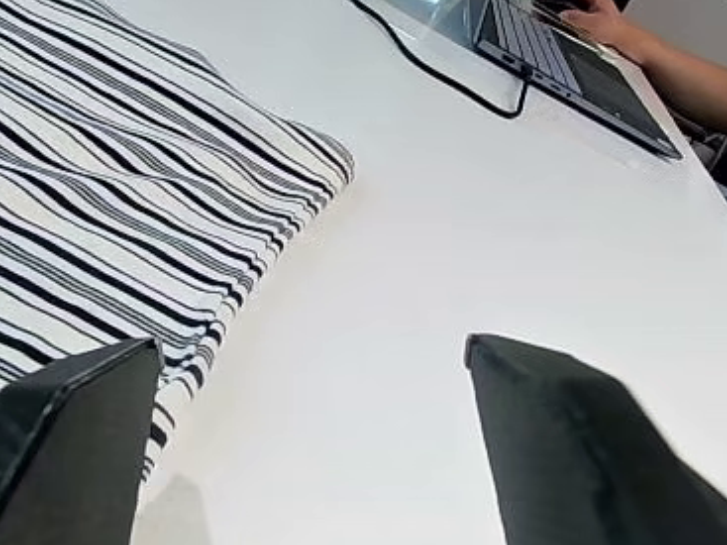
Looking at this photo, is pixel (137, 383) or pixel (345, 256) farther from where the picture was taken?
pixel (345, 256)
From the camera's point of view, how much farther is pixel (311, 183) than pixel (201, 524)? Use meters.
0.139
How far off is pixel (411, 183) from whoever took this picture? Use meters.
0.338
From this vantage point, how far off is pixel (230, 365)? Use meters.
0.185
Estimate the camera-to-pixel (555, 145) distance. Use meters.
0.519
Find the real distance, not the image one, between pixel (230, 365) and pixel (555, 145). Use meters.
0.411
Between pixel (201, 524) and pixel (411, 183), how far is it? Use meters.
0.233
